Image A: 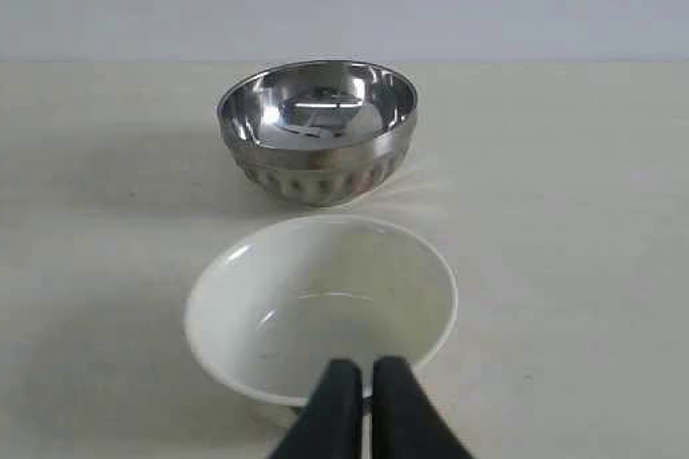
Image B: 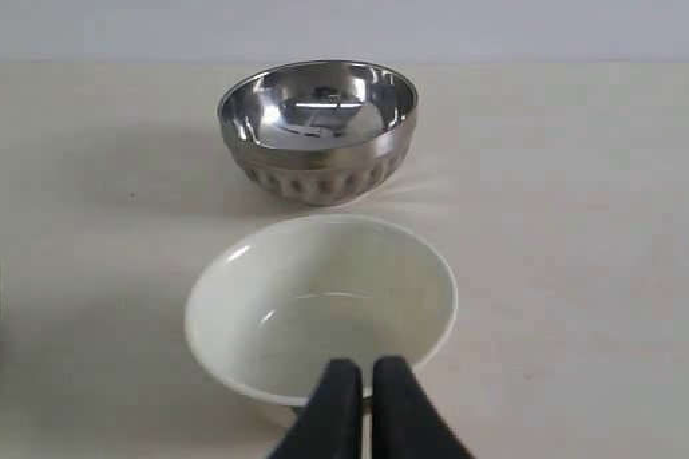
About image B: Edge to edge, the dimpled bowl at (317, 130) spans 12.4 cm.
